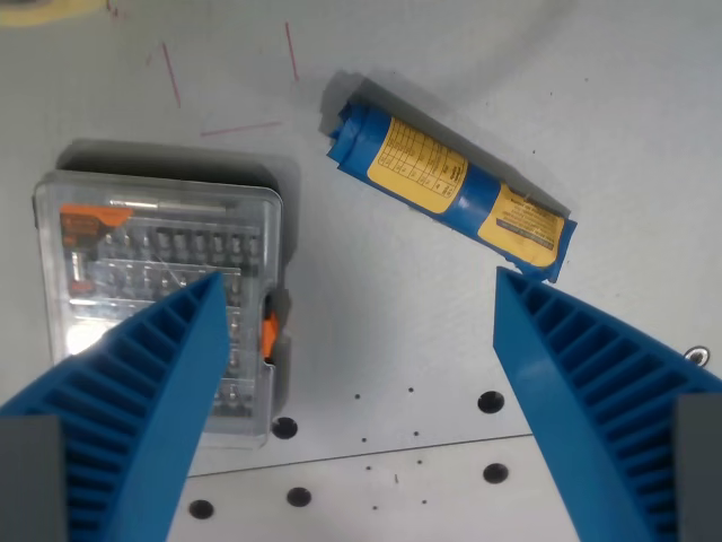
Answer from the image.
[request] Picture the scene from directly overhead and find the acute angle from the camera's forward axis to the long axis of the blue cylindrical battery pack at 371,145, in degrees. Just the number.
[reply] 57
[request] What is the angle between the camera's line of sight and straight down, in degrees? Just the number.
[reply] 23
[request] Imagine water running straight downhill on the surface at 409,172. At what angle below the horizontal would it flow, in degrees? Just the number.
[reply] 11
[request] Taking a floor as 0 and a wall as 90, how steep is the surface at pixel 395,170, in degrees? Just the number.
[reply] 16
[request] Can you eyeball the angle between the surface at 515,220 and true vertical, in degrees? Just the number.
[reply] 79
